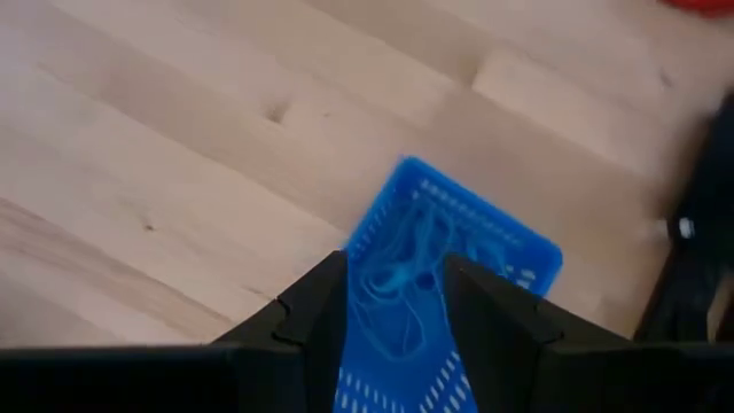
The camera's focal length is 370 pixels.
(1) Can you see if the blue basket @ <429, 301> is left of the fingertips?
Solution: Nope.
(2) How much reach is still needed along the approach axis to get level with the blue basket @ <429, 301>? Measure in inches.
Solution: 5.0
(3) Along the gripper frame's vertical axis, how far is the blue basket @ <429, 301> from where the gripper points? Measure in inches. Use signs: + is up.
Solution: -4.0
